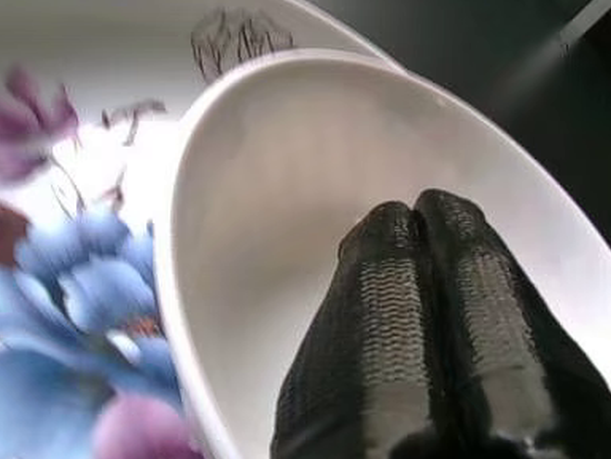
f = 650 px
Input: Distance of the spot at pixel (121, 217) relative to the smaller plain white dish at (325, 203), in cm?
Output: about 5.1 centimeters
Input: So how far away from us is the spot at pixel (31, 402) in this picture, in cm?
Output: about 12.5 centimeters
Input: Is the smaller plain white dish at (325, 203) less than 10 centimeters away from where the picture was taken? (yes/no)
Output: no
